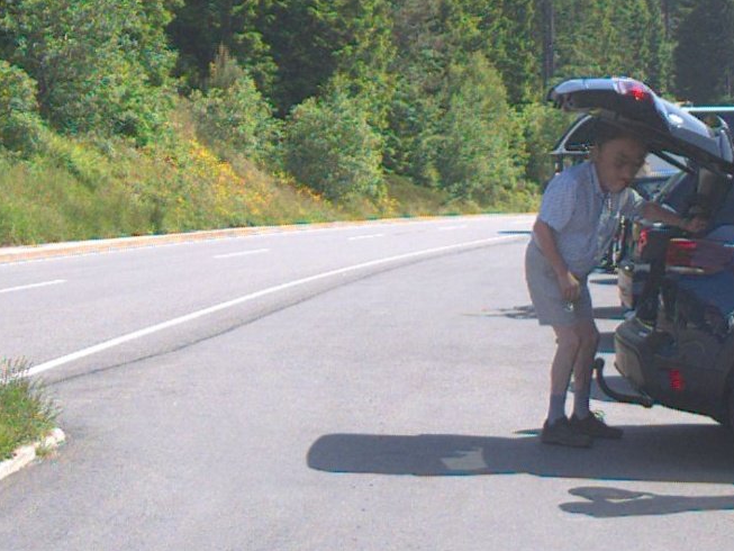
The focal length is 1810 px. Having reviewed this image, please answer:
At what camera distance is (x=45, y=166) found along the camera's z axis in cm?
4669

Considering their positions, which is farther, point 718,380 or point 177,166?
point 177,166

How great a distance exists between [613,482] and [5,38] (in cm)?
4467

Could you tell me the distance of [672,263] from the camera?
9791mm

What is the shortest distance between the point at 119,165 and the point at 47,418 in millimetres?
44116

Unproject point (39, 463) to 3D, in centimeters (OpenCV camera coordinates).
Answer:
(-165, 91, 913)

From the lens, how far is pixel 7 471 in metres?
8.68

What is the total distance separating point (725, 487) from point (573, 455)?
110 cm

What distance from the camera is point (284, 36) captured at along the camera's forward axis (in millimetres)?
78814

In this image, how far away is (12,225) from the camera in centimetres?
4051

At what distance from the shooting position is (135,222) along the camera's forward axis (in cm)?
4821

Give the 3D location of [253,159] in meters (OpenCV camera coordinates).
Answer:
(-4.47, -4.34, 71.25)

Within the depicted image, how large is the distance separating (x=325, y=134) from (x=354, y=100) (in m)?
5.61

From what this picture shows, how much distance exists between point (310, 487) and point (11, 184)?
3543 cm

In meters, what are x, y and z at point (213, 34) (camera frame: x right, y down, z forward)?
(-6.60, -9.89, 77.46)

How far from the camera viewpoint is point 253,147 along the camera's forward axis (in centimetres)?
7159

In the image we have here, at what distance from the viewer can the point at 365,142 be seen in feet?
239

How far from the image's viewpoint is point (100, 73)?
53336mm

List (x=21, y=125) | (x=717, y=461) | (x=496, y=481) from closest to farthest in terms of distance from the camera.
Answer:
(x=496, y=481), (x=717, y=461), (x=21, y=125)

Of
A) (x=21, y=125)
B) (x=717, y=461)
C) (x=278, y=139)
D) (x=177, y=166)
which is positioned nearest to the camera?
(x=717, y=461)

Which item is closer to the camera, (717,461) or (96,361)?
(717,461)

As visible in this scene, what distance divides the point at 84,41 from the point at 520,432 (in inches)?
1679

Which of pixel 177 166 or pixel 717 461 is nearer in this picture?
pixel 717 461
